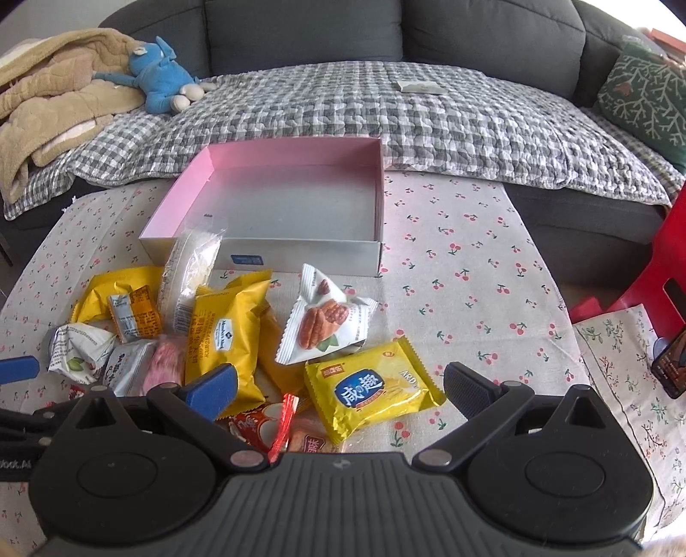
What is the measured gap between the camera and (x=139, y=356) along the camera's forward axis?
229 mm

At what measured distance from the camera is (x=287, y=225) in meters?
0.346

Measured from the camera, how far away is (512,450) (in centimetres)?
5.3

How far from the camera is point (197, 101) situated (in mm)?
585

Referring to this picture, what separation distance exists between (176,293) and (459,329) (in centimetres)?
24.4

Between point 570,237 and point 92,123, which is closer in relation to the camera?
point 570,237

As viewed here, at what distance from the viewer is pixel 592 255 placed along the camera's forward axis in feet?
1.692

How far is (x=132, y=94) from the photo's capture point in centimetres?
62.1

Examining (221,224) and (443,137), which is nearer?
(221,224)

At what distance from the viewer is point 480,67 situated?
0.657m

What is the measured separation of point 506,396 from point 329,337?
0.143 m

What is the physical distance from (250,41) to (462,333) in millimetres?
909

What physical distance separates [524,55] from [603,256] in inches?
23.64

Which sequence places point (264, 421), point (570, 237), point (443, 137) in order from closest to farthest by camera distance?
point (264, 421)
point (443, 137)
point (570, 237)

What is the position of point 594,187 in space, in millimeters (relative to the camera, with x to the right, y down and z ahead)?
(418, -170, 379)

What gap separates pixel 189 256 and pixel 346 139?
0.253 metres

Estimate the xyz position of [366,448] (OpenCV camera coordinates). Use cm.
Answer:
(1.8, 10.9, 20.2)

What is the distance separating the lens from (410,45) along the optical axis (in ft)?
2.252

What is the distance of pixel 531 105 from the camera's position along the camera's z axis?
50.6cm

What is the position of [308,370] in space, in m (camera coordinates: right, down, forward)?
(-0.021, 0.053, 0.211)

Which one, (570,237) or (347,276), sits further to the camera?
(570,237)

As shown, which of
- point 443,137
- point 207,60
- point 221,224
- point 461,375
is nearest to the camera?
point 461,375

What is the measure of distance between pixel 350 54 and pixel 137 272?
2.565 feet
